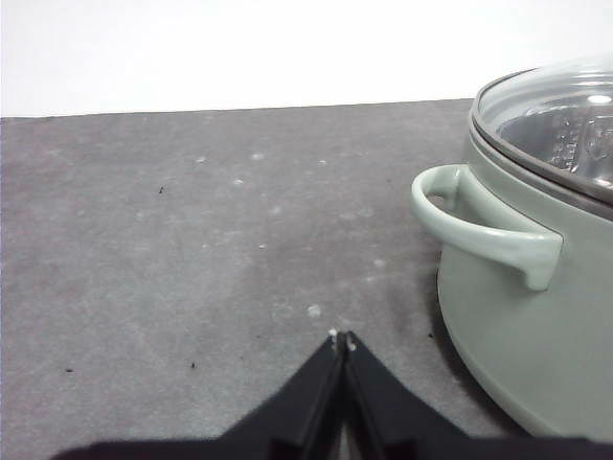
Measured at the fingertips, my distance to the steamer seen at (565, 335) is 9.9 centimetres.
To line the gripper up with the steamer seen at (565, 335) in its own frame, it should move 8.5 centimetres right and 2.2 centimetres down.
